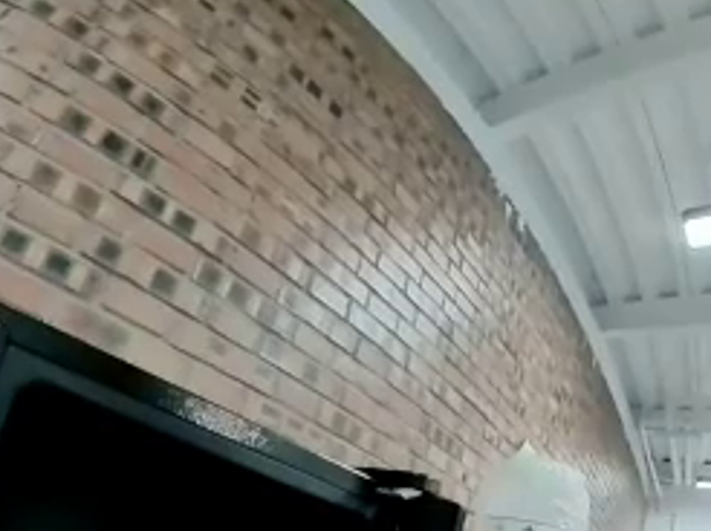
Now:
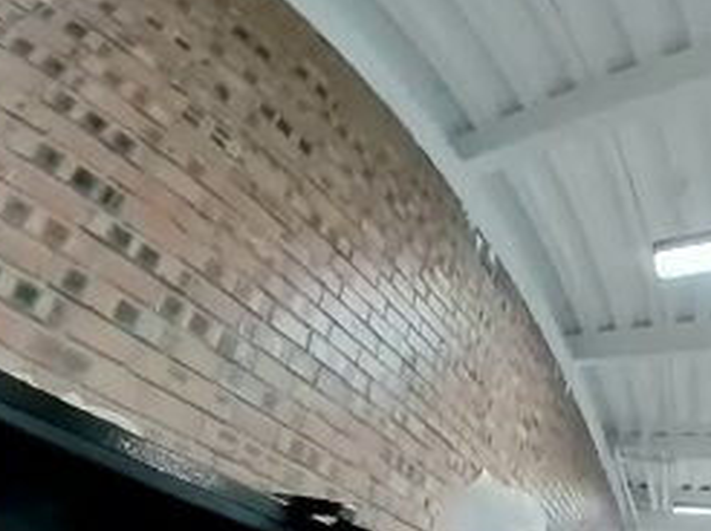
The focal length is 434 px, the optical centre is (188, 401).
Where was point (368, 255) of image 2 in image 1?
[403, 221]
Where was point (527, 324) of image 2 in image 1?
[556, 294]
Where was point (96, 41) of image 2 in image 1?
[118, 2]
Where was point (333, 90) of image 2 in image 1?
[360, 53]
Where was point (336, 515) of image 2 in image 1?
[421, 487]
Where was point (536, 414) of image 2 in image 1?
[565, 386]
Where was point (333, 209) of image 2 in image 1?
[367, 173]
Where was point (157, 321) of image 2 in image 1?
[195, 291]
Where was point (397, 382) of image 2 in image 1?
[434, 352]
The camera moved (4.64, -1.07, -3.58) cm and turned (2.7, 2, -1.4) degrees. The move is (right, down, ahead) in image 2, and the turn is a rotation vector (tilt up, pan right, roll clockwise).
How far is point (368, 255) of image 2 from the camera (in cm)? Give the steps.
Same point in image 1: (403, 221)
Lens distortion: too large to triangulate
Estimated depth ≈ 112.0 cm
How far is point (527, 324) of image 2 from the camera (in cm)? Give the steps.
Same point in image 1: (556, 294)
Lens distortion: too large to triangulate
Estimated depth ≈ 179.1 cm
